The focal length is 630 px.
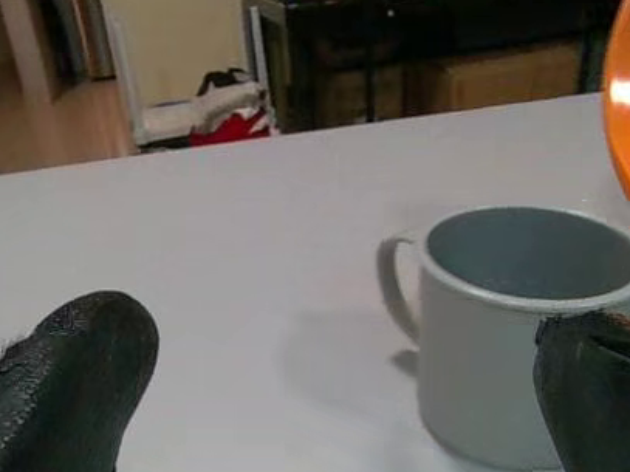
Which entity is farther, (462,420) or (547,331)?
(462,420)

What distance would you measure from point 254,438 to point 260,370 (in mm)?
43

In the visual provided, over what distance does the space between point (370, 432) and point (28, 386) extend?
0.693 feet

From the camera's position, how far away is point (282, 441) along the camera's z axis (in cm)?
25.7

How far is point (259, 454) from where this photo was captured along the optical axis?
252mm

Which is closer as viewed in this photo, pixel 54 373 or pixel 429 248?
pixel 54 373

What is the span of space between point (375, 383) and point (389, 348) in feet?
0.083

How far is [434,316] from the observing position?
0.230 m

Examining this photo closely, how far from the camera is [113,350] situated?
8.2cm

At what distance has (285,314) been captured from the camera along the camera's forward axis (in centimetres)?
33.8

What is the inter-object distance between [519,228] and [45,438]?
0.753ft

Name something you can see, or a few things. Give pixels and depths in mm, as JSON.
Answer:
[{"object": "mug", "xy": [517, 322], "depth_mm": 205}]

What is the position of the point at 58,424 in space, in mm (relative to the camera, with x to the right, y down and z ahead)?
(-27, 20, 64)

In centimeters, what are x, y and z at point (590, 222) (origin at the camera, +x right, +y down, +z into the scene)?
(10.4, -0.5, 24.4)

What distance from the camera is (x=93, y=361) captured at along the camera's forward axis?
7.5cm

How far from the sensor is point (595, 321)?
9.0 centimetres

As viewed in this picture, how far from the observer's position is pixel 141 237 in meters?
0.439
